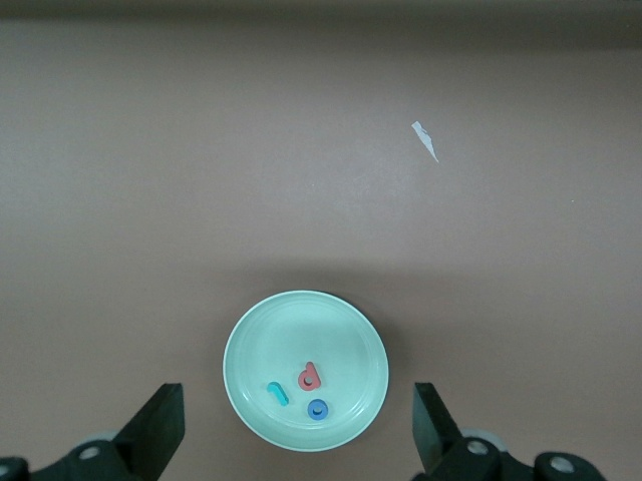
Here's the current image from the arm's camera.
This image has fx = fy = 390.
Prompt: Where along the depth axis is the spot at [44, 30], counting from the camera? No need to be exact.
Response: Close to 483mm.

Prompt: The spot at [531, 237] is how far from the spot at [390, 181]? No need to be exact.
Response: About 176mm, straight-line.

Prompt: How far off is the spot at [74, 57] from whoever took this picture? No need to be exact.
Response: Roughly 482mm from the viewpoint.

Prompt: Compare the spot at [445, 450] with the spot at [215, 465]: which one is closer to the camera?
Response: Should be the spot at [445, 450].

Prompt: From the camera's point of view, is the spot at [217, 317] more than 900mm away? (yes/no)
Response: No.

